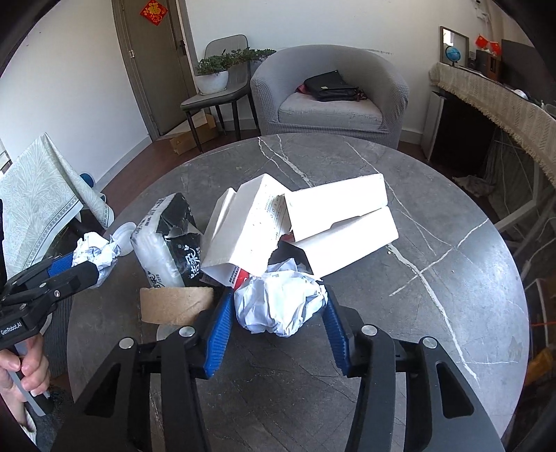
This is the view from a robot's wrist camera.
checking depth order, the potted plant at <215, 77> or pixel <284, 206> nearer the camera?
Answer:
pixel <284, 206>
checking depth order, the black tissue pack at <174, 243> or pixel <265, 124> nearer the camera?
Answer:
the black tissue pack at <174, 243>
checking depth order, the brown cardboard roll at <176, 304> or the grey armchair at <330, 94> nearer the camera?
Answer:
the brown cardboard roll
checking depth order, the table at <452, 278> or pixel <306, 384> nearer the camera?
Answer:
pixel <306, 384>
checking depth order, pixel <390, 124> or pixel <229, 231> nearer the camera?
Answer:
pixel <229, 231>
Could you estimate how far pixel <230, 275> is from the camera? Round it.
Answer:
12 cm
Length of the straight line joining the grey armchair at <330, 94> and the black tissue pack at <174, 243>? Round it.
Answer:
109 cm
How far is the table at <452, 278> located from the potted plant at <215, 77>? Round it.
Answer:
141 cm
